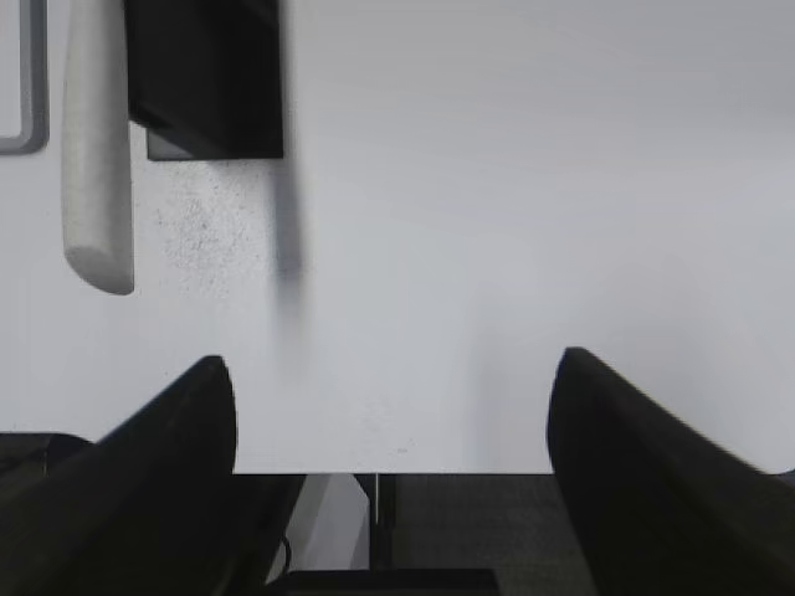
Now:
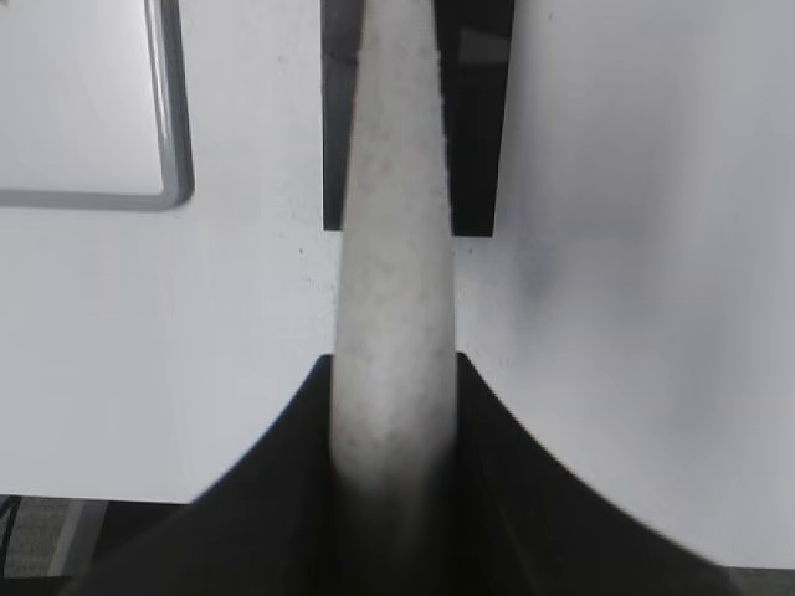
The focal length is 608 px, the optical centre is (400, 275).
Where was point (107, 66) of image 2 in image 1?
out of view
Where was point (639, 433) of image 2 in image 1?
[439, 323]
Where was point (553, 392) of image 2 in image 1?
[357, 287]
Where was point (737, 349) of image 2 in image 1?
[505, 233]
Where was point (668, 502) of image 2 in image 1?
[482, 397]
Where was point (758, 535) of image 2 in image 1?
hidden
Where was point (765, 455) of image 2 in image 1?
[559, 338]
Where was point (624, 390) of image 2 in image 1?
[418, 280]
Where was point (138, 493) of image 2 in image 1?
out of view
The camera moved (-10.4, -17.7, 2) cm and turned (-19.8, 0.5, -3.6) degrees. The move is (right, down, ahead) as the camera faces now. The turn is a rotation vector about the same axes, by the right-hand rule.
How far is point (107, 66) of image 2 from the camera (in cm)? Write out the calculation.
Same point in image 1: out of view, so can't triangulate
Depth by eye ≈ 26.0 cm
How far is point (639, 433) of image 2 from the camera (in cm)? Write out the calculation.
Same point in image 1: (439, 323)
Lens distortion: small
Without the rotation = (439, 323) rotated by (19.8, -0.5, 3.6) degrees = (438, 111)
Disparity in y = 111 - 433 = -322 px
Pixels from centre = 111 - 275 = -164 px
Depth = (focal length · move down - pixels from centre · move ahead) / disparity = (608 · (-17.7) - (-164) · 2) / (-322) = (-10761.6 - (-328)) / (-322) = -10433.6 / (-322) = 32.4 cm
